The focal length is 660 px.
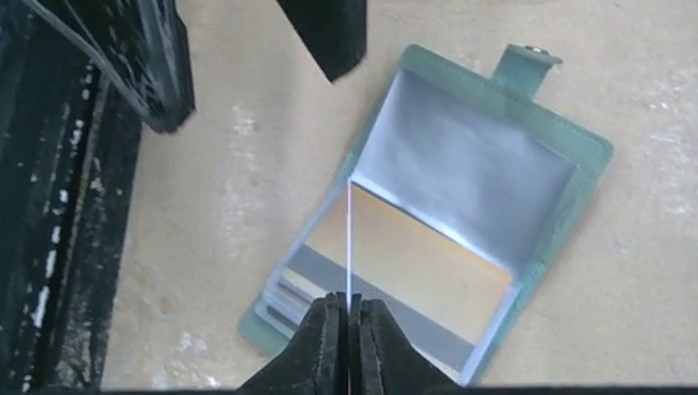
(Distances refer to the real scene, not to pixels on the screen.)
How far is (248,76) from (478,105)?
0.131m

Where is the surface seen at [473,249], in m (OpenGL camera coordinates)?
(0.055, -0.023, -0.291)

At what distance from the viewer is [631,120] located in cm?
31.0

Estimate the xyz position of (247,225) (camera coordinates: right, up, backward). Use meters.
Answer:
(-0.050, -0.014, -0.328)

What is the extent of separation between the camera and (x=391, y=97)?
0.985 ft

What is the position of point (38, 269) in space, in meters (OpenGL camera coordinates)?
(-0.157, -0.036, -0.336)

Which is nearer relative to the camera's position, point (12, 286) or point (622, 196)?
point (622, 196)

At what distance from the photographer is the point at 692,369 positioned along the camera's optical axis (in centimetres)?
27.7

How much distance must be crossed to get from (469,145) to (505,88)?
3.0 cm

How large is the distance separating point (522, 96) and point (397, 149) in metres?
0.061

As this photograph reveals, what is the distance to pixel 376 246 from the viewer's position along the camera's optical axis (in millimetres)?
293

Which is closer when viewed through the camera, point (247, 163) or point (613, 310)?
point (613, 310)

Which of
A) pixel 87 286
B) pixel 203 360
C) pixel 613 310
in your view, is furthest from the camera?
pixel 87 286

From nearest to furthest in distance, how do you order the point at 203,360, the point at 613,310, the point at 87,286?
the point at 613,310
the point at 203,360
the point at 87,286

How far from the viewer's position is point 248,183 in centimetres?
33.4

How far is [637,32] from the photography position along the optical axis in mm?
322

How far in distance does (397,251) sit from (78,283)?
0.165 metres

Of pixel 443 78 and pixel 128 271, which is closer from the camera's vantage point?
pixel 443 78

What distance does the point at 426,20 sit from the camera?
13.49 inches

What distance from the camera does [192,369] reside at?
0.313 meters

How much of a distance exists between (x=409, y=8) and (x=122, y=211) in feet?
0.604

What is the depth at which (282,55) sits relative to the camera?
35.1 cm

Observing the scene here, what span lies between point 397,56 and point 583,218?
0.402ft
